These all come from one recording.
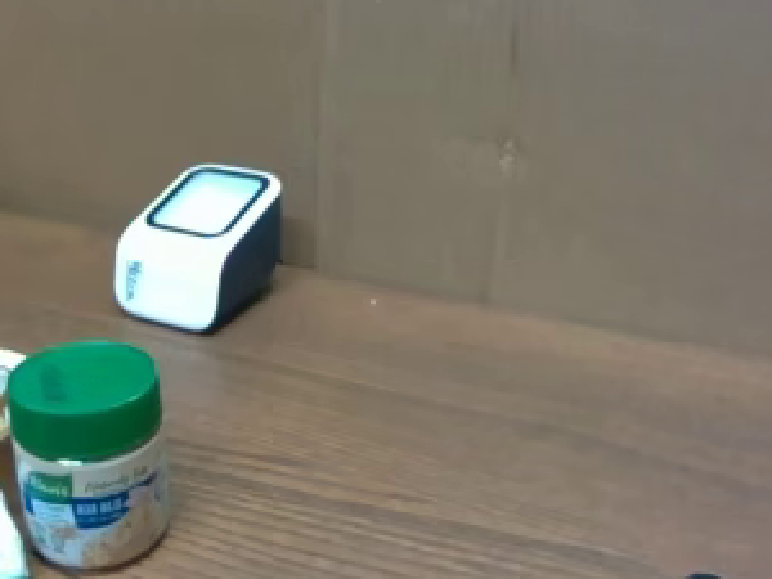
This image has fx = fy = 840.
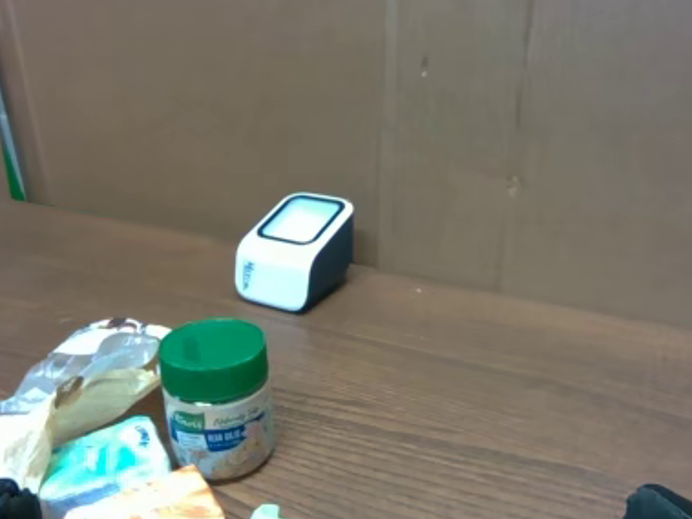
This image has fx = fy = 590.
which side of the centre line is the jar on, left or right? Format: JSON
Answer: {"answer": "left"}
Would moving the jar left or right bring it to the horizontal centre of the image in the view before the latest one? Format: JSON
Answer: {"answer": "right"}
